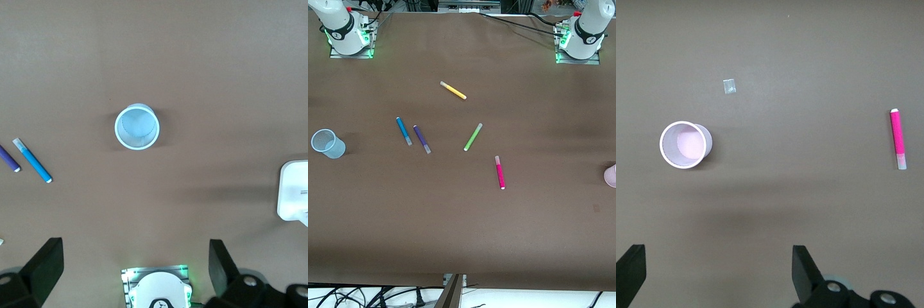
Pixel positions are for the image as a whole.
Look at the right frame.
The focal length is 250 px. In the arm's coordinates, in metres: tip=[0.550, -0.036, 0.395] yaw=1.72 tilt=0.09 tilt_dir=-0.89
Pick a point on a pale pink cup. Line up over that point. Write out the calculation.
Pale pink cup: at (684, 144)
Going straight down, the gripper lands at: (744, 160)
Error right in the image ≈ -0.131 m
Error up in the image ≈ 0.039 m
Image right, in the arm's axes = (cos(yaw), sin(yaw)) = (cos(1.72), sin(1.72)) = (-0.149, 0.989)
Image up, in the arm's axes = (-sin(yaw), cos(yaw)) = (-0.989, -0.149)
Move = error right * image right + error up * image up = -0.131 * (-0.149, 0.989) + 0.039 * (-0.989, -0.149) = (-0.019, -0.135) m
Goal = tip + move = (0.550, -0.036) + (-0.019, -0.135) = (0.531, -0.171) m
Distance to move = sqrt((-0.019)^2 + (-0.135)^2) = 0.136 m
Already lined up (within 0.02 m)? 0.136 >= 0.02, so no
